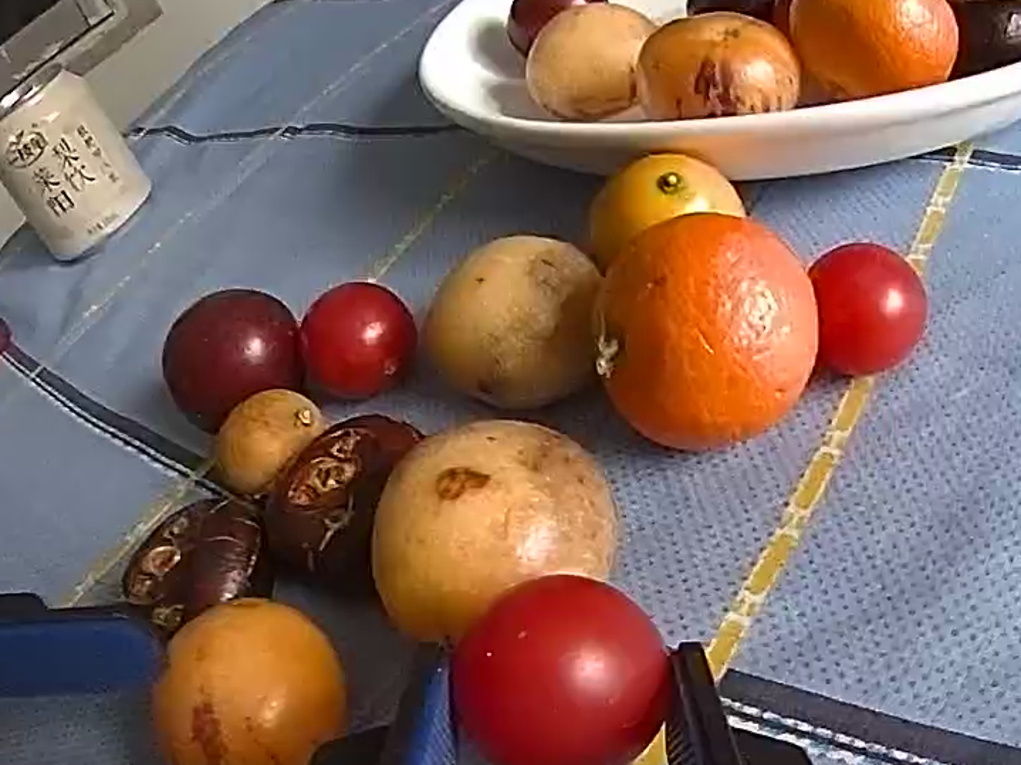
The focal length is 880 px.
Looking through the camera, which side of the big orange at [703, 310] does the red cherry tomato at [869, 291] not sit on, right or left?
left
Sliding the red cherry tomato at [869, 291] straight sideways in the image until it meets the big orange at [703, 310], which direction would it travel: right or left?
left
